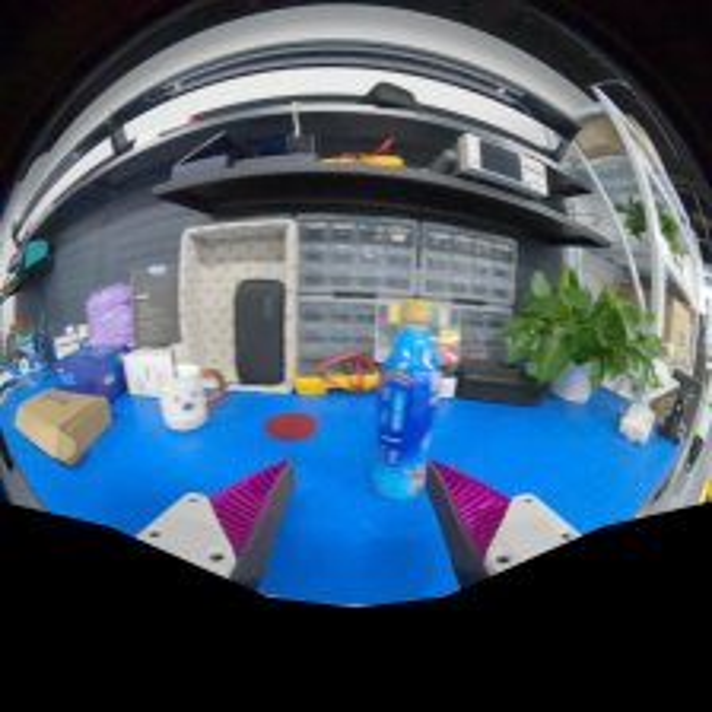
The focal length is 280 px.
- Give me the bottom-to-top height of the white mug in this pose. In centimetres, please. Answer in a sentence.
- It's 9.6 cm tall.
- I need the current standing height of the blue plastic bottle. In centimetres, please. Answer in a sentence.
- I'd say 21.8 cm.
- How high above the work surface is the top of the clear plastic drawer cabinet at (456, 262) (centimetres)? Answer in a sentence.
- Its top is 36.1 cm up.
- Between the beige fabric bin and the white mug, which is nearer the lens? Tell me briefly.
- Closer: the white mug
